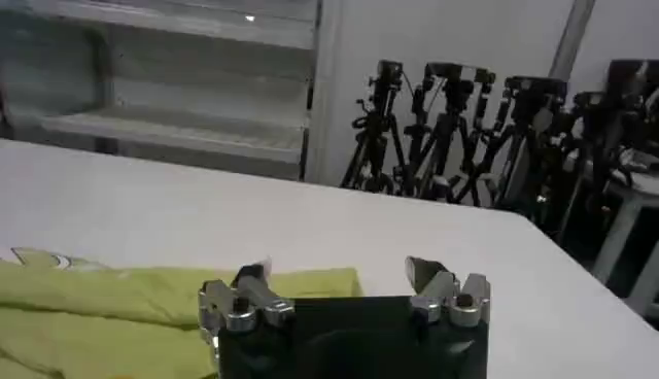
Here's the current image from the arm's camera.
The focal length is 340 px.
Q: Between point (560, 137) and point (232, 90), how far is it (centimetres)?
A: 136.7 centimetres
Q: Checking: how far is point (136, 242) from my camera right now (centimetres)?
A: 41.6 centimetres
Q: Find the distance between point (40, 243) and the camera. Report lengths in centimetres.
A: 38.8 centimetres
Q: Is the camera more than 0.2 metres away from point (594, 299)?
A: yes
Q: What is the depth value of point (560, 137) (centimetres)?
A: 136.7 centimetres
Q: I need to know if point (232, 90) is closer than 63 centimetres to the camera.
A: no
